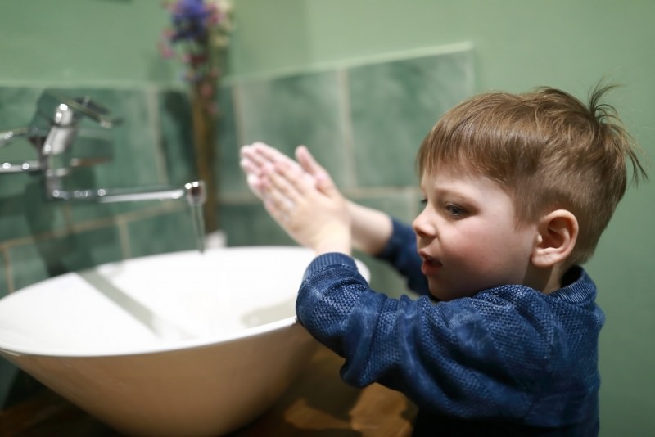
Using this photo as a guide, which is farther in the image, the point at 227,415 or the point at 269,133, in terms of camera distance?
the point at 269,133

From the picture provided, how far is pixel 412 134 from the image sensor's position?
35.5 inches

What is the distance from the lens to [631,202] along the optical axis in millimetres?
743

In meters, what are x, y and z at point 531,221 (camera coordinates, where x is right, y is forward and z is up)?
(0.21, 0.54, 0.00)

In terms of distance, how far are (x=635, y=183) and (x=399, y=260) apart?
35cm

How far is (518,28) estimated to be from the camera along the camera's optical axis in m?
0.79

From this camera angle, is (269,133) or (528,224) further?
(269,133)

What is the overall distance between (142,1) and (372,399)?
2.77 ft

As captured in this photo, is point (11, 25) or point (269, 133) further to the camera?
point (269, 133)

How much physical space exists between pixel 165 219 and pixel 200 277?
0.28m

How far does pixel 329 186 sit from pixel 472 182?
236 millimetres

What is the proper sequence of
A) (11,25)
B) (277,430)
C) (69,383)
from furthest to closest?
(11,25) > (277,430) > (69,383)

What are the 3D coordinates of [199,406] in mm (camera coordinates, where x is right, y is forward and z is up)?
(-130, 524, -190)

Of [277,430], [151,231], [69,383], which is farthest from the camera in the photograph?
[151,231]

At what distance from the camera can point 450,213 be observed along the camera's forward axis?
1.85 ft

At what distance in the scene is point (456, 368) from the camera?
48cm

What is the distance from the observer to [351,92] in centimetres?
95

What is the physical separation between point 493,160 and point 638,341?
45cm

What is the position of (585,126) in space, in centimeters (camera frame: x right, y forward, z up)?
(27, 54, 10)

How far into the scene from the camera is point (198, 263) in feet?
2.75

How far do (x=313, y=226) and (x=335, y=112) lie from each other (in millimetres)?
356

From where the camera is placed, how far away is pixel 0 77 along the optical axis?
0.78 m

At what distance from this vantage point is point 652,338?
2.49ft
